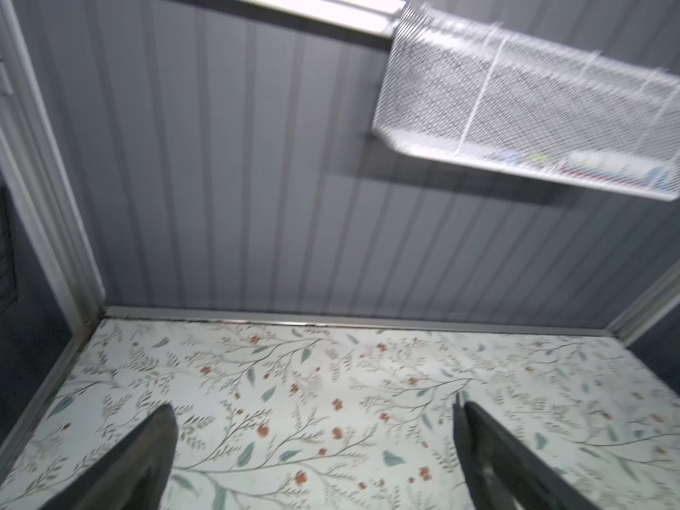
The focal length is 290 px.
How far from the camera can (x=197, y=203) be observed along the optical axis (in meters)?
0.42

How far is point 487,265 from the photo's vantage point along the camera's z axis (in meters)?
0.60

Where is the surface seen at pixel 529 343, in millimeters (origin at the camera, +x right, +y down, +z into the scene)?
(408, 181, 660)

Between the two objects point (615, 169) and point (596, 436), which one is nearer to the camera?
point (615, 169)

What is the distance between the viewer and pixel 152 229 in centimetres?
43.5

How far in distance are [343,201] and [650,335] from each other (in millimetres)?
828

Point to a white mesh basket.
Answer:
(548,101)

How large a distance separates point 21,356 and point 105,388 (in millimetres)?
118

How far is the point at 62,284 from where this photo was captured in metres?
0.42

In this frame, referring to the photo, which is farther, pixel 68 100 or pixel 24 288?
pixel 24 288

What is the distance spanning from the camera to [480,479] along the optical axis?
8.3 centimetres

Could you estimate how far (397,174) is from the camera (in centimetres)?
45.6

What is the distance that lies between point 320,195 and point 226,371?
0.990 feet

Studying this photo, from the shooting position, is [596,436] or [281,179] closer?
[281,179]

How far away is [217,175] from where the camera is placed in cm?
40.7

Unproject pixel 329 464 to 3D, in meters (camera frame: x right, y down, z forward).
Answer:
(-0.016, 0.261, 0.380)

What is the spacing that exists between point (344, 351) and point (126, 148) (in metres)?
0.45

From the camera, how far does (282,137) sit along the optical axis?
0.39 meters
